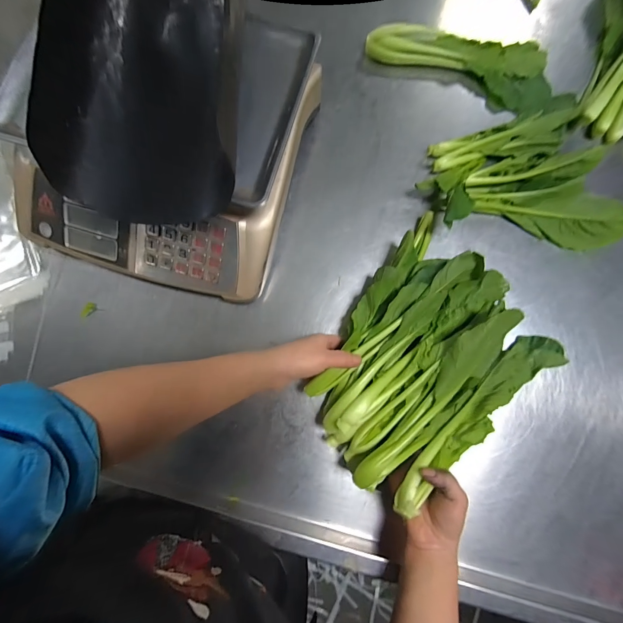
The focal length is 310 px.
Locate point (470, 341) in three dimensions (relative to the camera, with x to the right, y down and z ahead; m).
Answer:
(0.185, 0.034, 0.359)

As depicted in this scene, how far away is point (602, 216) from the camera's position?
1.440 feet

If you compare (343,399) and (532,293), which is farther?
(532,293)

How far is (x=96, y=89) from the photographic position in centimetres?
33.5

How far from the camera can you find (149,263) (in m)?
0.41

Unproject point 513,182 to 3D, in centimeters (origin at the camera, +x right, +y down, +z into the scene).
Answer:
(30.0, -19.2, 45.7)

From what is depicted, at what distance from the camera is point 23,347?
423 mm

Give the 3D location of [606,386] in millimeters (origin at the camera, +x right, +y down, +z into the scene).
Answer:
(407, 103, 426)

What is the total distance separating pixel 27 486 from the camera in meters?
0.17

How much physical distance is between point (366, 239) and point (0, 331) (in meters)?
0.53

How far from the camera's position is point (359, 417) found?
1.166 feet

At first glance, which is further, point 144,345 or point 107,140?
point 144,345

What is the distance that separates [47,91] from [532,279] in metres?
0.61

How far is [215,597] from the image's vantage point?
0.649 feet

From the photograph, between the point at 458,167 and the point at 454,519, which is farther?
the point at 458,167

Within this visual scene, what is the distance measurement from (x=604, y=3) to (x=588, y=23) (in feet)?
0.12

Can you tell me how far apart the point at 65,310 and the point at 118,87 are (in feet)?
0.97

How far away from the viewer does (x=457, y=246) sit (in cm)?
45.7

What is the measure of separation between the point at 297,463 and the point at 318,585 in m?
1.00

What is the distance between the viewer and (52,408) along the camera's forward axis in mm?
211

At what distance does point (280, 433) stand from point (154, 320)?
0.24 meters
